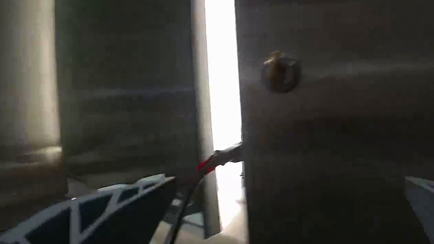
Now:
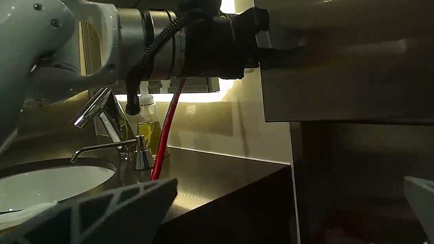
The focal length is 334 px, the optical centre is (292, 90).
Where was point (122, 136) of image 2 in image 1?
out of view
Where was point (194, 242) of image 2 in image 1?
out of view
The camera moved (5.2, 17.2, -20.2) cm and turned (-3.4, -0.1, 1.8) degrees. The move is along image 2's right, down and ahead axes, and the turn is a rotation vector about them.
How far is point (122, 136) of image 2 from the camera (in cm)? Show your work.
In image 1: out of view, so can't triangulate
Estimated depth ≈ 79.6 cm
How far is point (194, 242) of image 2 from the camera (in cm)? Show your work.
In image 1: out of view, so can't triangulate
Estimated depth ≈ 45.3 cm
